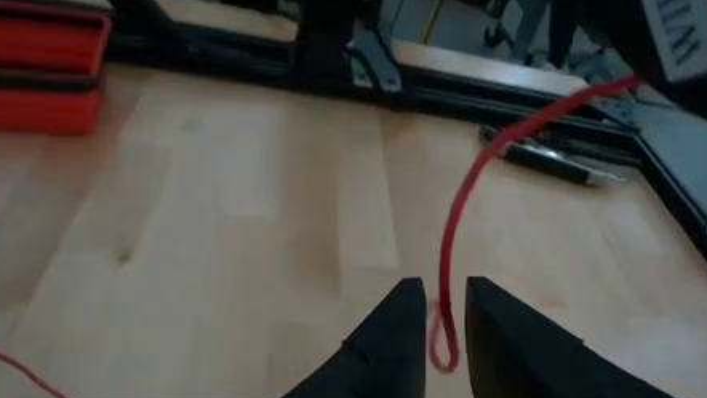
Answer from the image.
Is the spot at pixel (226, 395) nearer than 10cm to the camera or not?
no
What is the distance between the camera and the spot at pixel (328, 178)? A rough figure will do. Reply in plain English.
43cm, roughly.
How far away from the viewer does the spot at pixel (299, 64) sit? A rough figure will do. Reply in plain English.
About 52cm.
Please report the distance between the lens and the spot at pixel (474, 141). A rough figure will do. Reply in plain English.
It's 53cm away.
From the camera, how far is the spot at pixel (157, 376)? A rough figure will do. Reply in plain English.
27cm from the camera.
